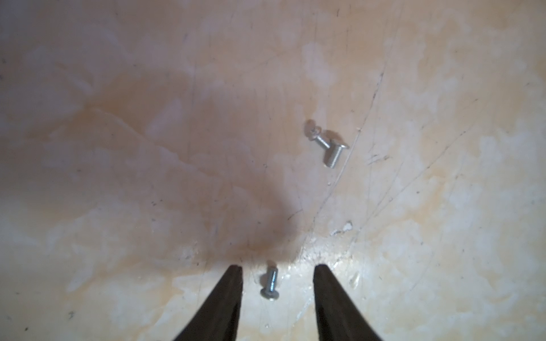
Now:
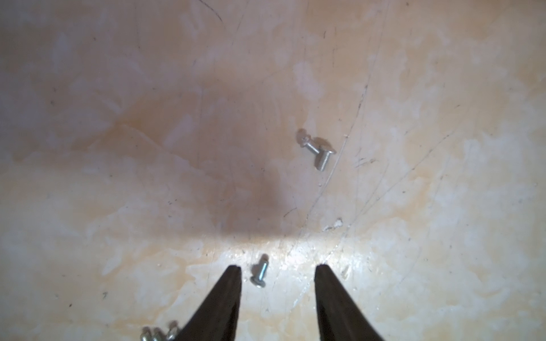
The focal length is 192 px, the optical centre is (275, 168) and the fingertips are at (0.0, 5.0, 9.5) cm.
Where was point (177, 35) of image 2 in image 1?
[165, 2]
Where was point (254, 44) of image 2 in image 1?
[257, 18]
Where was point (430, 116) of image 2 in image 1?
[447, 110]
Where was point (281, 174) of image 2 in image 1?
[286, 171]
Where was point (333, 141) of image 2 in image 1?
[345, 135]
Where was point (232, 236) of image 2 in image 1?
[228, 243]
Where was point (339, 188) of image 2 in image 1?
[350, 188]
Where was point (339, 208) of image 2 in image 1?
[349, 210]
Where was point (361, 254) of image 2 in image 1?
[371, 260]
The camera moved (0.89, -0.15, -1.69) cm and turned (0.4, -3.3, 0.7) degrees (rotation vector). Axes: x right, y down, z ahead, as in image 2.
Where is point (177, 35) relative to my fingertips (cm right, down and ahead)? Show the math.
Match in image 1: (165, 2)
Lens distortion: small
Without the rotation = (165, 2) rotated by (-0.4, 3.3, -0.7) degrees = (178, 11)
Parallax in y = 11 - 35 = -24 px
Pixels from centre = 11 - 168 = -157 px
Depth = (focal length * move down - pixels from centre * move ahead) / parallax = (192 * (-0.15) - (-157) * (-1.69)) / (-24) = (-28.8 - 265.33) / (-24) = -294.13 / (-24) = 12.3 cm
Right of the camera ≈ -6.4 cm
Down from the camera ≈ -8.0 cm
Offset = (right, down, depth) - fingertips = (-6.4, -8.0, 12.3) - (0.0, 5.0, 9.5) = (-6.4, -13.0, 2.8) cm
Between the fingers? no
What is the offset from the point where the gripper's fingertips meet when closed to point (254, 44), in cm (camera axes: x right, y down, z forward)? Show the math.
Match in image 1: (257, 18)
Lens distortion: small
Without the rotation = (257, 18) rotated by (-0.4, 3.3, -0.7) degrees = (266, 21)
Parallax in y = 21 - 44 = -23 px
Pixels from centre = 21 - 168 = -147 px
Depth = (focal length * move down - pixels from centre * move ahead) / parallax = (192 * (-0.15) - (-147) * (-1.69)) / (-23) = (-28.8 - 248.43) / (-23) = -277.23 / (-23) = 12.1 cm
Right of the camera ≈ -1.4 cm
Down from the camera ≈ -7.4 cm
Offset = (right, down, depth) - fingertips = (-1.4, -7.4, 12.1) - (0.0, 5.0, 9.5) = (-1.4, -12.4, 2.6) cm
Between the fingers? no
